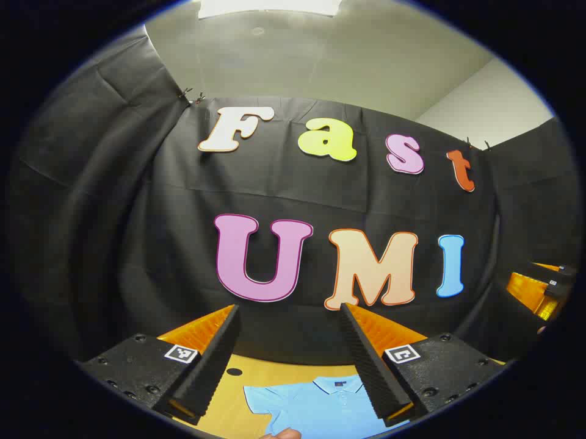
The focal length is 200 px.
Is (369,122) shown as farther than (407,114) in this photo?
No

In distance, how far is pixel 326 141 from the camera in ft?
2.405

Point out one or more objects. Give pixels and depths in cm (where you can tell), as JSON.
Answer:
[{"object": "wooden table", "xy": [262, 373]}, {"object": "black cloth wall", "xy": [268, 201], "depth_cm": 60.1}, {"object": "light blue polo shirt", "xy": [317, 406]}]

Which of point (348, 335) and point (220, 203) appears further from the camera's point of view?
point (220, 203)

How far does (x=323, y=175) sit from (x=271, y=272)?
1.315 ft

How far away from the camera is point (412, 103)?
219.7 cm

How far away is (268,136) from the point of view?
701 millimetres

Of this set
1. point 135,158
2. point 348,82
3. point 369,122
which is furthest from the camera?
point 348,82

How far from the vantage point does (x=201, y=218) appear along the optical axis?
567mm

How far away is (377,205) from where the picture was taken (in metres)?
0.632

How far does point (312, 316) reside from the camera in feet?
1.693

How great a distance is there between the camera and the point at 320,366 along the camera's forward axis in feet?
1.672

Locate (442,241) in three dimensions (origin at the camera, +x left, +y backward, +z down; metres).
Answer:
(-0.555, -0.563, 0.087)

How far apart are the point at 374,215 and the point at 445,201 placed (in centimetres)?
37.1

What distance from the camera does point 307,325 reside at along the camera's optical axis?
513mm

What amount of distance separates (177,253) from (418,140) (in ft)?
4.055

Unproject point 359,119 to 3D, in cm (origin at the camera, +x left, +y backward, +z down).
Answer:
(-33.7, -82.8, -57.5)

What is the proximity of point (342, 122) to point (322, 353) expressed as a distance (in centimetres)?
106.4
